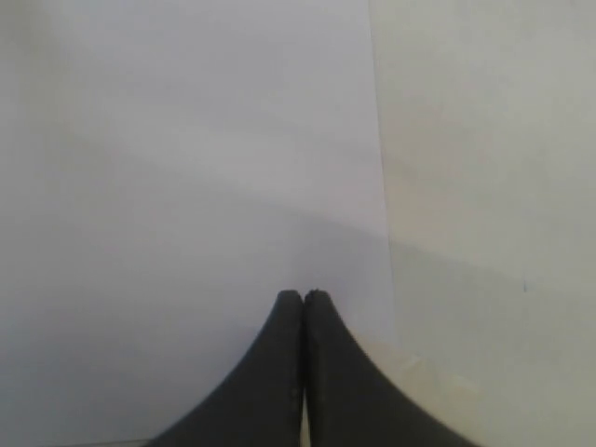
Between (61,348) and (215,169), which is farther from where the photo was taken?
(215,169)

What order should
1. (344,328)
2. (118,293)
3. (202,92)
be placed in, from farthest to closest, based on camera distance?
(202,92) > (118,293) > (344,328)

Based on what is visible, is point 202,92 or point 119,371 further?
point 202,92

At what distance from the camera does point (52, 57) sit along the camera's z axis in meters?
0.134

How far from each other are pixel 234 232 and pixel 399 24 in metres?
0.096

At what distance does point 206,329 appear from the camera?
0.121 meters

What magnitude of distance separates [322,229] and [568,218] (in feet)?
0.281

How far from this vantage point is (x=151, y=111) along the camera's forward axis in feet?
0.443

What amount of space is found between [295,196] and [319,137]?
0.071ft

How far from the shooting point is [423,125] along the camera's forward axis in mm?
154

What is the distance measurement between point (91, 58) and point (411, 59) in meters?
0.103

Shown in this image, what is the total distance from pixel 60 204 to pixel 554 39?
18.1 cm

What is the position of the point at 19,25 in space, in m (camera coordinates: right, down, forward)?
(-0.081, -0.052, 0.134)

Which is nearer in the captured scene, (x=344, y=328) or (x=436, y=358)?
(x=344, y=328)

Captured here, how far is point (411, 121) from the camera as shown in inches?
6.03

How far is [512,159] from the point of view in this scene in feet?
0.516

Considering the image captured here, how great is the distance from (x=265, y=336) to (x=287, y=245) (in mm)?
43

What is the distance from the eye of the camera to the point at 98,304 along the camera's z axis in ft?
0.384

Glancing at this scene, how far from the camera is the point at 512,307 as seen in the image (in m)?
0.141

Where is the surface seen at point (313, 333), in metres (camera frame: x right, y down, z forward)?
(0.003, 0.026, 0.092)

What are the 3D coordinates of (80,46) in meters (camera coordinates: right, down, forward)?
(-0.064, -0.046, 0.136)

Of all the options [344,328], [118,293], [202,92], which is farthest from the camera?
[202,92]

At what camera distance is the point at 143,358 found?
0.116 m
